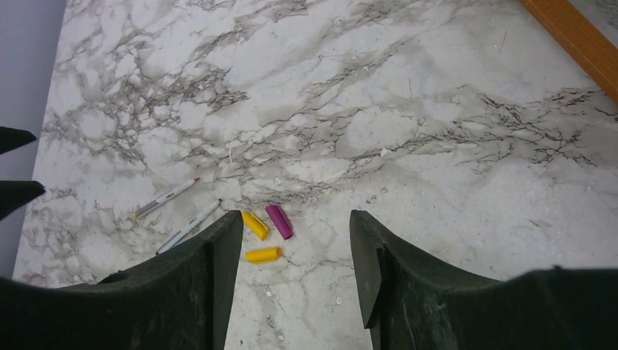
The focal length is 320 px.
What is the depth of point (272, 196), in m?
0.357
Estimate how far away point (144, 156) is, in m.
0.476
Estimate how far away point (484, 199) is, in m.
0.258
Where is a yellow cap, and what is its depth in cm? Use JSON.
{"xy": [251, 220], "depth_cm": 35.5}
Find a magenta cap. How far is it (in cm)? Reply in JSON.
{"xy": [275, 213], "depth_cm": 34.1}
